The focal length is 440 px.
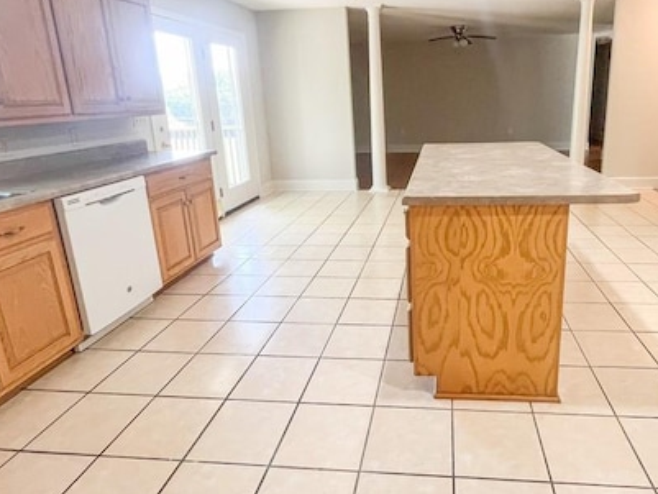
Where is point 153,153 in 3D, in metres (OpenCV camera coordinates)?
(-1.31, -0.74, 3.58)

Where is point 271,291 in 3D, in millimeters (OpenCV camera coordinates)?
(-345, 272, 3035)

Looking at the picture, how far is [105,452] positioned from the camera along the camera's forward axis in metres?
1.87

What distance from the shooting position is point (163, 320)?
280 centimetres

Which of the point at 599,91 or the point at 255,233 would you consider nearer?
the point at 255,233

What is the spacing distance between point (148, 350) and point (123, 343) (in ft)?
0.60

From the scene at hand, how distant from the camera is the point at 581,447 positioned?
60.6 inches

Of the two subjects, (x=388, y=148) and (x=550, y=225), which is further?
(x=388, y=148)

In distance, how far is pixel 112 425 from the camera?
200 centimetres

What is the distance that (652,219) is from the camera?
148 inches

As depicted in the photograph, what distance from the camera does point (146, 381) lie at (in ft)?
7.38

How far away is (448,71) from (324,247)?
246 inches

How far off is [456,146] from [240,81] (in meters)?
3.13

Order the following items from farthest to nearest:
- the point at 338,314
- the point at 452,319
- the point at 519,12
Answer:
1. the point at 519,12
2. the point at 338,314
3. the point at 452,319

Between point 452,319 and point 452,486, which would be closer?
point 452,486

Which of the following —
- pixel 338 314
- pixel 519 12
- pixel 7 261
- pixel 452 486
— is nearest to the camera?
pixel 452 486

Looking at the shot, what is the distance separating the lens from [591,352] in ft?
6.64

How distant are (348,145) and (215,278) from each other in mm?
2876

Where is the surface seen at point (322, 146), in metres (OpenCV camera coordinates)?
(-0.05, -1.32, 5.69)

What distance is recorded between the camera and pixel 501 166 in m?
2.05

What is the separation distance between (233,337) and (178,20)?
9.64 feet

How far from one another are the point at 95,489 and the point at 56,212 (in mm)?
1248

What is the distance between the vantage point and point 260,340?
248 centimetres
